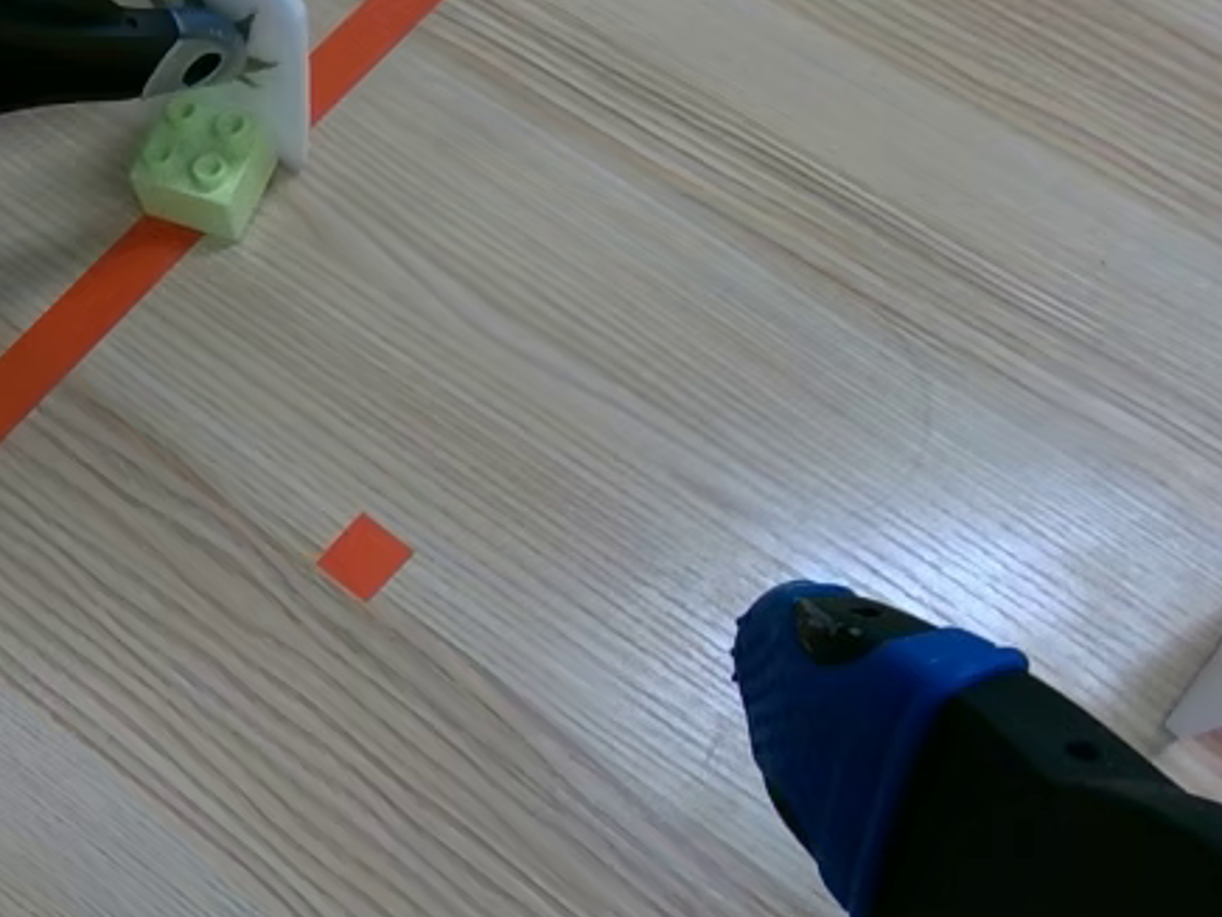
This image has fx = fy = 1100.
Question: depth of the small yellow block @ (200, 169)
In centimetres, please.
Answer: Roughly 32.1 cm from the viewpoint.

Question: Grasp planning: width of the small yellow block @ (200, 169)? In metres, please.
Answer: The small yellow block @ (200, 169): about 0.037 m.

